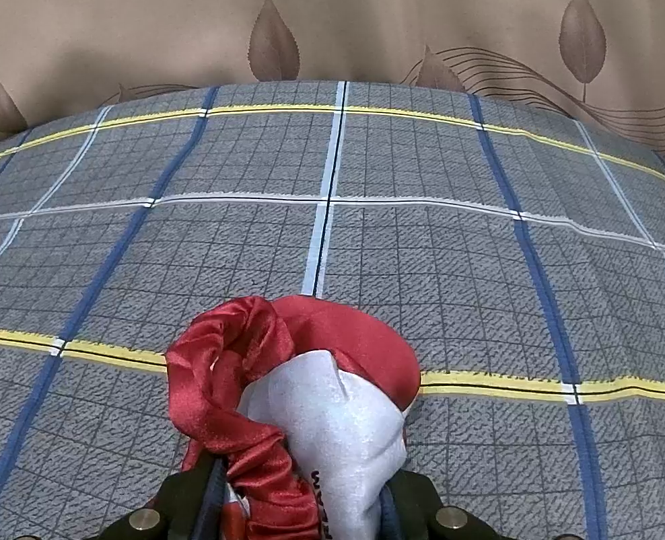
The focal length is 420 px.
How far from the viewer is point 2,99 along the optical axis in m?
0.298

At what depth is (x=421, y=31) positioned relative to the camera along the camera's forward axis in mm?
292

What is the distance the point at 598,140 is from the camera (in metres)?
0.300

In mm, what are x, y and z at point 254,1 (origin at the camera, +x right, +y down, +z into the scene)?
(-55, -219, 279)

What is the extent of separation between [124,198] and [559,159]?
29.7 cm

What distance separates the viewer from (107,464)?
111mm

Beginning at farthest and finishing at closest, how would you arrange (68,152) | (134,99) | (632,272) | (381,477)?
(134,99) → (68,152) → (632,272) → (381,477)

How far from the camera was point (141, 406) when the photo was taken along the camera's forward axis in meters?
0.128

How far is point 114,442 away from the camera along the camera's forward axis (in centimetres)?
11.7

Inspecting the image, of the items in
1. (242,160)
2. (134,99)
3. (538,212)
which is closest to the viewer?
(538,212)

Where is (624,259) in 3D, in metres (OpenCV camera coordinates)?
(0.164, -0.013, 0.191)

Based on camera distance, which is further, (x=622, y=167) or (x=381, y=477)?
(x=622, y=167)

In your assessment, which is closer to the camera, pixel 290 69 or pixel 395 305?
pixel 395 305

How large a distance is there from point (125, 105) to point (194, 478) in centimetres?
34.4

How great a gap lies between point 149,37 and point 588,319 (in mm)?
369

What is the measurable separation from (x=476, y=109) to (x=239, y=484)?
0.312m

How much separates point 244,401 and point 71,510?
0.245 feet

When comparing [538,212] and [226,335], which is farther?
[538,212]

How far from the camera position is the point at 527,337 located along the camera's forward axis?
151mm

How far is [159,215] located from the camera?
215mm

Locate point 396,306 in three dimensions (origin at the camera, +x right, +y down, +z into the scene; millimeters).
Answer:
(25, 14, 163)

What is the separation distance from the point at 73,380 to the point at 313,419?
4.21 inches

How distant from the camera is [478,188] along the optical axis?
0.229 metres
